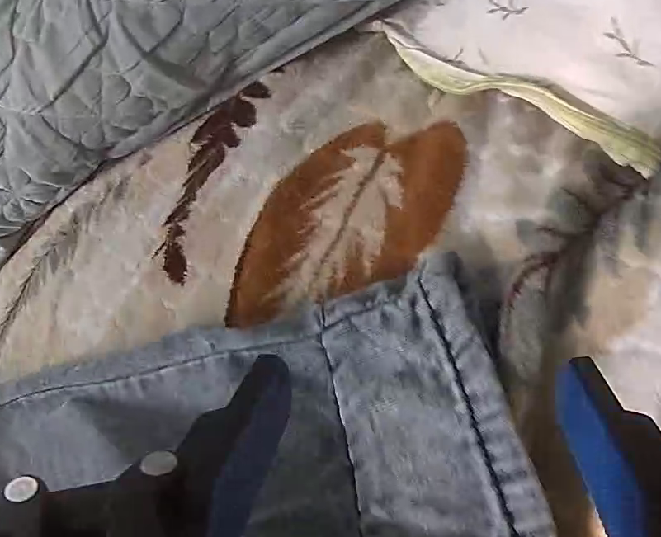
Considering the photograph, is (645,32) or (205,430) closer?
(205,430)

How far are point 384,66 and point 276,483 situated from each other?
23.8cm

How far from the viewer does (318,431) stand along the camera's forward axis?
19.1 centimetres

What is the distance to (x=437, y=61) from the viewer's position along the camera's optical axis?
256 millimetres

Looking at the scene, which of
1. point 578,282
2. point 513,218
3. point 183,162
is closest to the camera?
point 578,282

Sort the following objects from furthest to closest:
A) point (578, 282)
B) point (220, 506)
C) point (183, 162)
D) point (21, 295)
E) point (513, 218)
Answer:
point (21, 295), point (183, 162), point (513, 218), point (578, 282), point (220, 506)

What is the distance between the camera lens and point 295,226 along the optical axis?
26.8 centimetres

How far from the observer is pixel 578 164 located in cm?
19.5

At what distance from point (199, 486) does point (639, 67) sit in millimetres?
205

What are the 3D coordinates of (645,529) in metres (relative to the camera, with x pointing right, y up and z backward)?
(0.045, -0.041, -0.059)

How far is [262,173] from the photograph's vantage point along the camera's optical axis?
296 millimetres

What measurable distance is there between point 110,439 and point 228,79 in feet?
0.760

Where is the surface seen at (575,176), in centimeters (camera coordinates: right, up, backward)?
(10.3, 3.8, -19.3)

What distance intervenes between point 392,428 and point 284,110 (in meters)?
0.212

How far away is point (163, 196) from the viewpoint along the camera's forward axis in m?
0.333

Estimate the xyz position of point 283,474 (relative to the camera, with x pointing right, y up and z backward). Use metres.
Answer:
(-0.021, -0.081, -0.188)

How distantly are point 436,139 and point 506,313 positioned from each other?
0.111 metres

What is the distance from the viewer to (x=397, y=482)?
0.540 feet

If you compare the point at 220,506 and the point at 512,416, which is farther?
the point at 512,416

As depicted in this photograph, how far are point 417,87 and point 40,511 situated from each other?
0.883ft

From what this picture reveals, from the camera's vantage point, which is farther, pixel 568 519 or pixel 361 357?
pixel 361 357

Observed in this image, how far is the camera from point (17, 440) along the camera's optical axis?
283 millimetres

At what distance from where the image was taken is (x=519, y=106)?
229 millimetres
